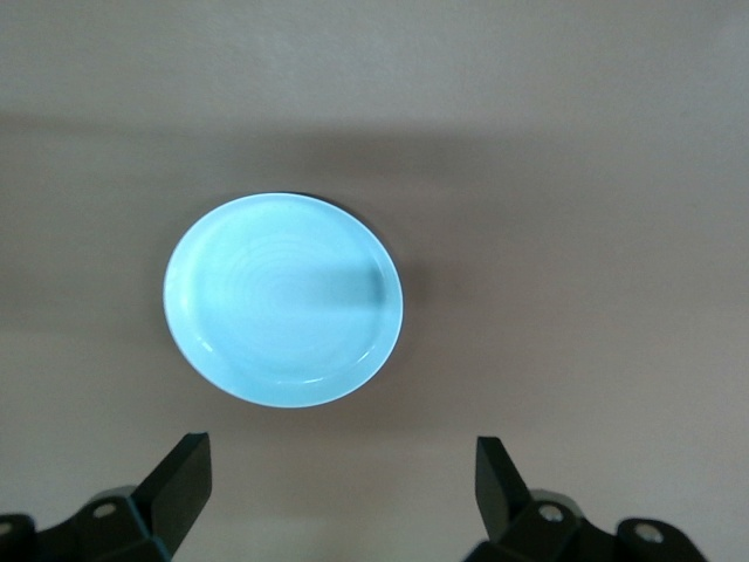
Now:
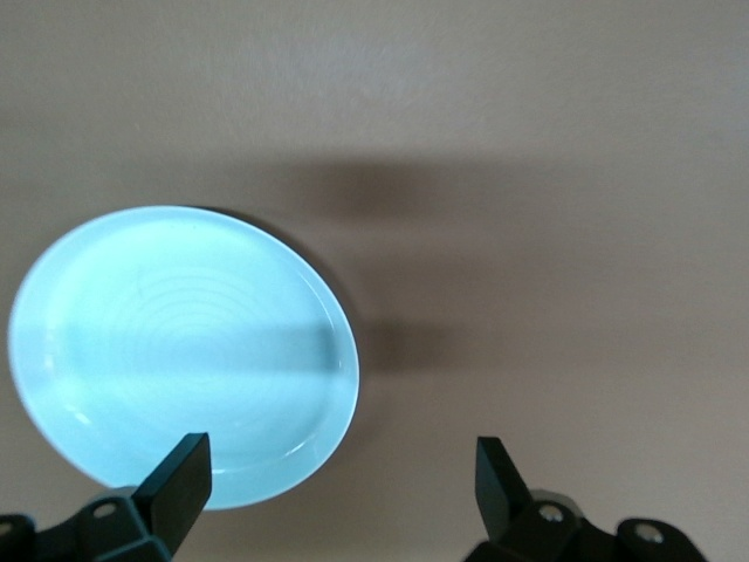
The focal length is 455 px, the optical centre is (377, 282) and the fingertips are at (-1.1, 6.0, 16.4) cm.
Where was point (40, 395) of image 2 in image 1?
[180, 328]
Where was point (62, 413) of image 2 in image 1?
[194, 342]
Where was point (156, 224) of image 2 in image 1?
[263, 204]
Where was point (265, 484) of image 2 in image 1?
[332, 390]
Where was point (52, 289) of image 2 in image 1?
[190, 253]
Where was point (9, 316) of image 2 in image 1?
[165, 274]
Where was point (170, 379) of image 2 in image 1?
[267, 316]
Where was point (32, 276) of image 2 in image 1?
[179, 245]
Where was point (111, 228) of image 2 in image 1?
[232, 209]
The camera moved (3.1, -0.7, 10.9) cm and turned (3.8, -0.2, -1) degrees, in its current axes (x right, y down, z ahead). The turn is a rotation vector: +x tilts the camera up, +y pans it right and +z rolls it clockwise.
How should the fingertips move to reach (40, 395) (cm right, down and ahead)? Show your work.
Match in image 1: (180, 328)
Lens distortion: small
With the camera's turn undone = (180, 328) rotated by (-3.8, 0.2, 1) degrees = (179, 355)
Shift in x = 179 − 40 = 139 px
Pixels from centre = 179 − 377 = -198 px
Depth = (focal length × move right − pixels from centre × move ahead) / shift = (455 × 3.1 − (-198) × 10.9) / 139 = (1410.5 − (-2158.2)) / 139 = 3568.7 / 139 = 25.7 cm
Right of the camera ≈ -19.3 cm
Down from the camera ≈ 6.4 cm
From the fingertips = (right, down, depth) − fingertips = (-19.3, 6.4, 25.7) − (-1.1, 6.0, 16.4) = (-18.2, 0.4, 9.3) cm
If I closed now, would that point be between the fingertips? no
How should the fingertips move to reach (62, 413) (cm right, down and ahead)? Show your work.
Match in image 1: (194, 342)
Lens distortion: small
With the camera's turn undone = (194, 342) rotated by (-3.8, 0.2, 1) degrees = (193, 370)
Shift in x = 193 − 62 = 131 px
Pixels from centre = 193 − 377 = -184 px
Depth = (focal length × move right − pixels from centre × move ahead) / shift = (455 × 3.1 − (-184) × 10.9) / 131 = (1410.5 − (-2005.6)) / 131 = 3416.1 / 131 = 26.1 cm
Right of the camera ≈ -18.3 cm
Down from the camera ≈ 7.6 cm
From the fingertips = (right, down, depth) − fingertips = (-18.3, 7.6, 26.1) − (-1.1, 6.0, 16.4) = (-17.2, 1.6, 9.7) cm
If I closed now, would that point be between the fingertips? no
